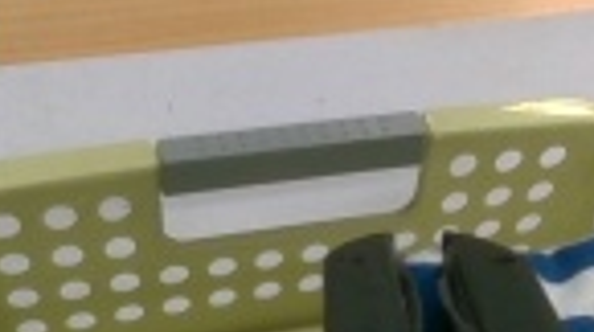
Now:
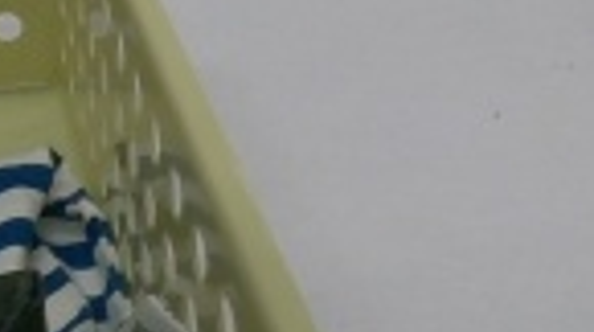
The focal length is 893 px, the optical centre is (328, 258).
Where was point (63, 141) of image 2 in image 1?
out of view
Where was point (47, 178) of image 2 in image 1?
out of view
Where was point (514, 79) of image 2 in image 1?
out of view
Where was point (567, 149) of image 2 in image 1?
out of view
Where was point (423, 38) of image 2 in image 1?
out of view
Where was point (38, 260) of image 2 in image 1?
out of view
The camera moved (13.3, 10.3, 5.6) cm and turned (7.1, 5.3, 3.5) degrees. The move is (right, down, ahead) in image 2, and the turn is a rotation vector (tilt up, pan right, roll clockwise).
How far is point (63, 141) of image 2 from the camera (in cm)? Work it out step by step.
In image 1: out of view, so can't triangulate
Estimated depth ≈ 25.9 cm
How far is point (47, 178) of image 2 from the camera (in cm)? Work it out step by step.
In image 1: out of view, so can't triangulate
Estimated depth ≈ 21.9 cm
